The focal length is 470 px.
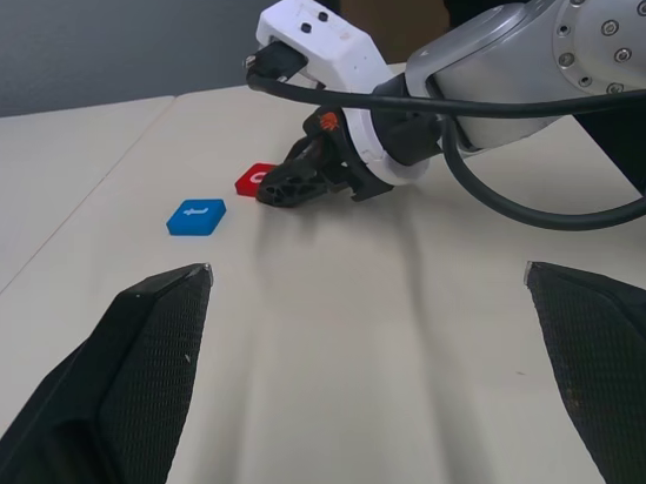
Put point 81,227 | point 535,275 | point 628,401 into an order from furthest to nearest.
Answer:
point 81,227, point 535,275, point 628,401

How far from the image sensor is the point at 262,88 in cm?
21.6

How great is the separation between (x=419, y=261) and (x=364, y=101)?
0.11m

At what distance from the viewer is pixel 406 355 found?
0.21m

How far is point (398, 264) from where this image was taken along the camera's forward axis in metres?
0.26

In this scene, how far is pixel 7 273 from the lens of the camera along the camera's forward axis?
12.81 inches

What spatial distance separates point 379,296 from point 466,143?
9.1cm

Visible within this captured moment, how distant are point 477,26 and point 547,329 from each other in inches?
6.45

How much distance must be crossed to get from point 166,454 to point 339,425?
0.12m

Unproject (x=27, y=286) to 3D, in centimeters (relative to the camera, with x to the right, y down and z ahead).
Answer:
(-19.5, 2.9, 30.9)

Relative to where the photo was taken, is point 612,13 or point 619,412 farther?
point 612,13

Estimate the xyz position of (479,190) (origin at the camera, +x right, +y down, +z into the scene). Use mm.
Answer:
(65, -21, 193)

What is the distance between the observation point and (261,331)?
0.24m

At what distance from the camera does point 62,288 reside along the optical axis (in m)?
0.30

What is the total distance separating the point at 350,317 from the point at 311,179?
3.93 inches

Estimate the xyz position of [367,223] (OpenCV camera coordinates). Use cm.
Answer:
(2.9, -1.2, 30.1)

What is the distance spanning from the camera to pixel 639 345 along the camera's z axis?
0.07m

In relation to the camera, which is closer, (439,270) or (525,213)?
(525,213)

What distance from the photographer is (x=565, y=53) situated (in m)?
0.19

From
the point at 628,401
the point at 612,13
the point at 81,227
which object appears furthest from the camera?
the point at 81,227

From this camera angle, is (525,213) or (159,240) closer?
(525,213)

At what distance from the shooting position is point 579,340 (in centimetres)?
8.3

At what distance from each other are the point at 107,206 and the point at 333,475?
0.981 feet
